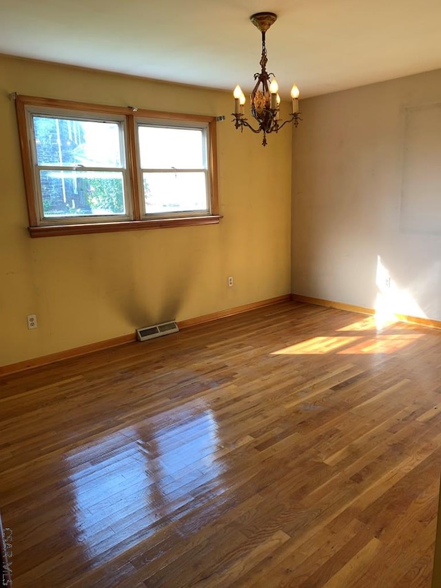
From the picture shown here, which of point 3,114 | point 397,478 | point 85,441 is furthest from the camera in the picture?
point 3,114

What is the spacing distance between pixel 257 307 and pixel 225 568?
13.1 ft

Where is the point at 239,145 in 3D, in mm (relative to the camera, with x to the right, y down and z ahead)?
(216, -1691, 4984)

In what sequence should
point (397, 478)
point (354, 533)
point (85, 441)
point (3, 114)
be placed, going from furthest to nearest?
point (3, 114) → point (85, 441) → point (397, 478) → point (354, 533)

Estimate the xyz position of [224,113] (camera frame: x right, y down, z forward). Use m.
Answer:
(0.04, -1.98, 4.80)

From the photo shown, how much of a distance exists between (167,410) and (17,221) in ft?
6.56

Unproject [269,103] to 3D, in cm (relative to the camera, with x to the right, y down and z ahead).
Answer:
(32, -122, 281)

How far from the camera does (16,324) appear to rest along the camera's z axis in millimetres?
3674

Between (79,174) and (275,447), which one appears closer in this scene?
(275,447)

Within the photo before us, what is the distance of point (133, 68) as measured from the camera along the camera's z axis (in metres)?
3.77

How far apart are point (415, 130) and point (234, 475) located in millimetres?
3803

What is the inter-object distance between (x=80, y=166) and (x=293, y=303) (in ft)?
10.3

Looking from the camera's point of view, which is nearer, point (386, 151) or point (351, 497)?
point (351, 497)

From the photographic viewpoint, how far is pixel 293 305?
5.62 metres

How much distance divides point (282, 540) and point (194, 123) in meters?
4.00

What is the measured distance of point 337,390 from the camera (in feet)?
10.4

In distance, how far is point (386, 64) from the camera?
3.86m

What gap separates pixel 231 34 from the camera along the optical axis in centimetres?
300

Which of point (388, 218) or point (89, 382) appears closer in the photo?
point (89, 382)

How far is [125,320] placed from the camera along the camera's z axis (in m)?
4.36

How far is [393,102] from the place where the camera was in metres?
4.46

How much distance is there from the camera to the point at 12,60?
11.1 ft

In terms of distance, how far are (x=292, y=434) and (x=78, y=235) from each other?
8.33 ft
